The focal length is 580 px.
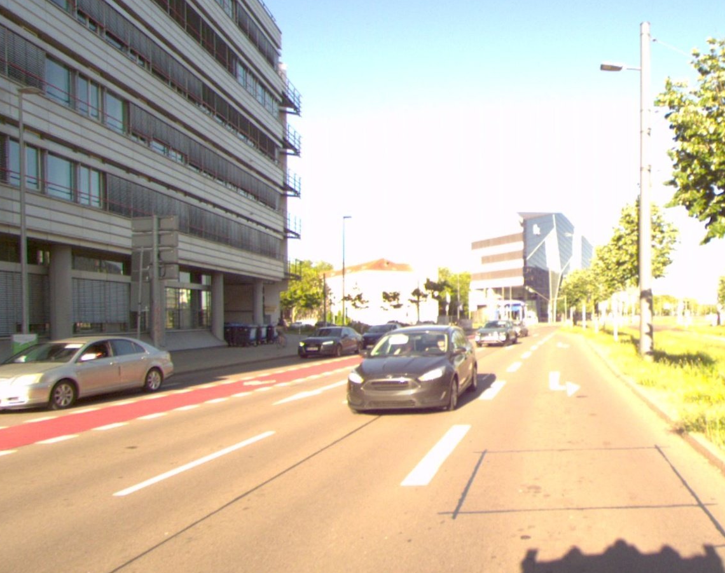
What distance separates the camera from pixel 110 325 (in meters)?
28.4

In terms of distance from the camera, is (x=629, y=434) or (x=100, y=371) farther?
(x=100, y=371)

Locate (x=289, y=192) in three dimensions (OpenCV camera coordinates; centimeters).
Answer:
(-473, -719, 4960)

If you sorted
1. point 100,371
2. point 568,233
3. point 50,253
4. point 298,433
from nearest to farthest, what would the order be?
point 298,433, point 100,371, point 50,253, point 568,233

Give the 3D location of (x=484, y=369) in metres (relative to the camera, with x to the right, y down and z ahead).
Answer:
(4.05, 2.67, 18.44)

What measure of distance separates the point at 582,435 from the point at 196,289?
29925 mm

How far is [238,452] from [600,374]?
10121 millimetres

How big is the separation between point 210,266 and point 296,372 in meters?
14.3

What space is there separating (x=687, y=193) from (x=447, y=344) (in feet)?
16.7

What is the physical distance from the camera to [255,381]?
61.8 feet

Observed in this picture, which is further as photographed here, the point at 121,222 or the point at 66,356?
the point at 121,222

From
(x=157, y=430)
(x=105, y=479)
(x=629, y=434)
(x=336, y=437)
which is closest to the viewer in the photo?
(x=629, y=434)

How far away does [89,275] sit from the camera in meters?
26.9

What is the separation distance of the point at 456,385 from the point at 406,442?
2362 mm

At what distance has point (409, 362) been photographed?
10.2 meters

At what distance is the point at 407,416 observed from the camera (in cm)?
920

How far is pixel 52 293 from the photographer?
2458 cm

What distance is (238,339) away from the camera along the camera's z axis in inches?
1444

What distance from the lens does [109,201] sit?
2645 centimetres

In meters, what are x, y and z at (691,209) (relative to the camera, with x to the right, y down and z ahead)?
(4.77, -1.18, 7.57)

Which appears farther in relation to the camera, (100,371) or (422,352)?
(100,371)

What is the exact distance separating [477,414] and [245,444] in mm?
3667

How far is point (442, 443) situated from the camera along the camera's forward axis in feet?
25.8
